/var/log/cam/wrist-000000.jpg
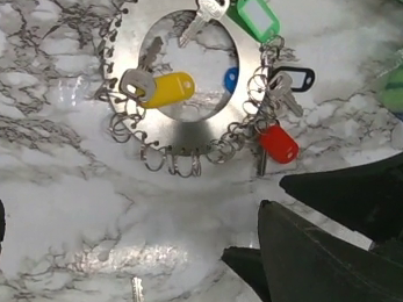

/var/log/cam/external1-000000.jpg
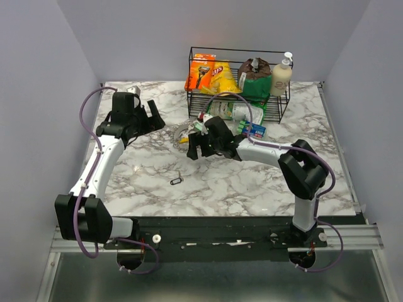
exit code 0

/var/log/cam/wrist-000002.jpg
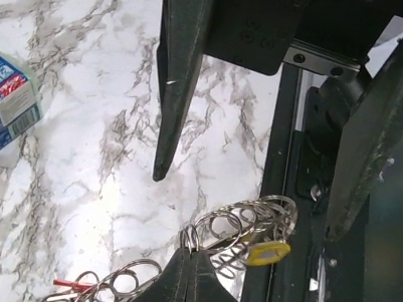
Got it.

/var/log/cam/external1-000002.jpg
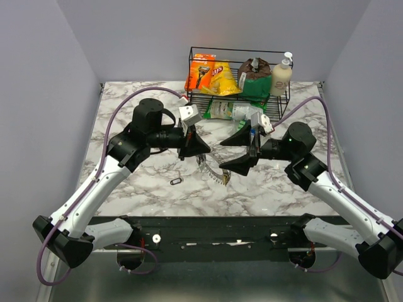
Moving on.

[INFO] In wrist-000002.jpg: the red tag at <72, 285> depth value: 0.434 m
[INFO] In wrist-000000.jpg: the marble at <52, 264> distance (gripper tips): 0.203 m
